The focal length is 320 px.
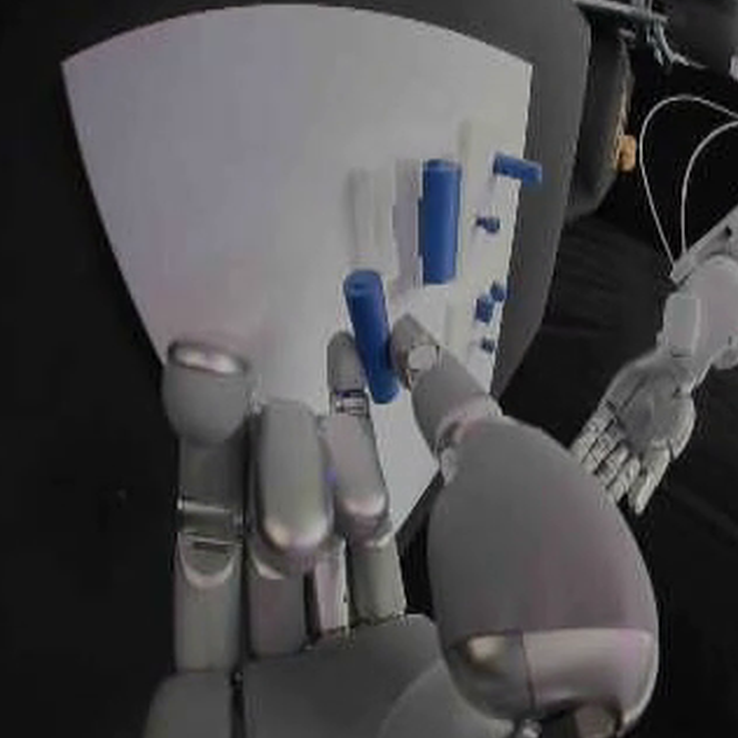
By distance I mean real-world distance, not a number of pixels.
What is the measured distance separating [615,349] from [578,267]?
2.218ft

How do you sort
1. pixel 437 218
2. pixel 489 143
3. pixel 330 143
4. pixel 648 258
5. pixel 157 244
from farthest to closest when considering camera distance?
pixel 648 258 → pixel 489 143 → pixel 437 218 → pixel 330 143 → pixel 157 244

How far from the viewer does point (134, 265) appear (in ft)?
0.314

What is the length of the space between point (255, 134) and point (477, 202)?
200mm

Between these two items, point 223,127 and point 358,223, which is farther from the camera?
point 358,223

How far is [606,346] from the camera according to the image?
1.229m

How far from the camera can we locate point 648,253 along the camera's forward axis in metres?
2.024

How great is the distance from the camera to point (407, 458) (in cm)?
32.3

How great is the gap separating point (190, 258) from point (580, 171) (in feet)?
5.213

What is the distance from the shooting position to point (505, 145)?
273 millimetres

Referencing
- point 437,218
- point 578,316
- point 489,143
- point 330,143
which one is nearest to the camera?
point 330,143

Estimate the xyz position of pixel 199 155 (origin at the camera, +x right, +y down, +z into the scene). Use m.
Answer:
(-0.063, -0.066, 0.102)

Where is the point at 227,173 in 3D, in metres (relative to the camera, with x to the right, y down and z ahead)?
(-0.056, -0.063, 0.113)

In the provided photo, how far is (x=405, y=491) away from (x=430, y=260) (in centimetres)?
22.4

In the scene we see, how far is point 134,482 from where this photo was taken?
0.385 feet

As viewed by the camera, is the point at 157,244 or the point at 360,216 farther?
the point at 360,216

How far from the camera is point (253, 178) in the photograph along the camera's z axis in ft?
0.400

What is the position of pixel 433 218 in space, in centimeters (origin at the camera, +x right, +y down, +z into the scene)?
(3.7, -7.4, 18.3)

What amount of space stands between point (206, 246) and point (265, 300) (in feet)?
0.117

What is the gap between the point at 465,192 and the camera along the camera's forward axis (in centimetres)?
23.6

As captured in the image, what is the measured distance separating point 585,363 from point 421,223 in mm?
1309

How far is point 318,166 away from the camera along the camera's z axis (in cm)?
14.3

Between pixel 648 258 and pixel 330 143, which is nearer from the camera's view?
pixel 330 143
